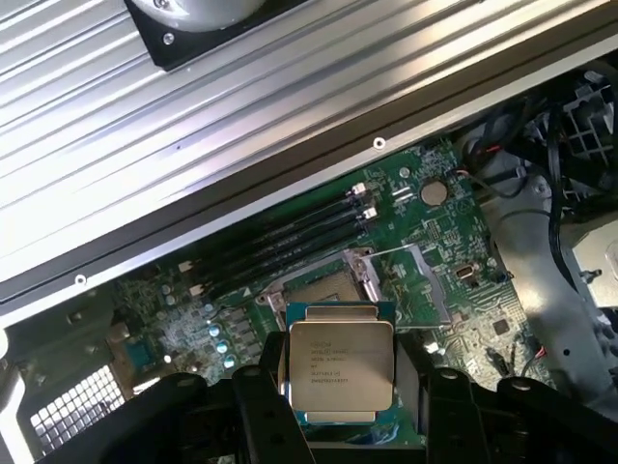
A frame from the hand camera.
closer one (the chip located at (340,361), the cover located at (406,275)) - The chip.
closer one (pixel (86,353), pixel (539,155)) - Pixel (86,353).
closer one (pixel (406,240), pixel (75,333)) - Pixel (75,333).
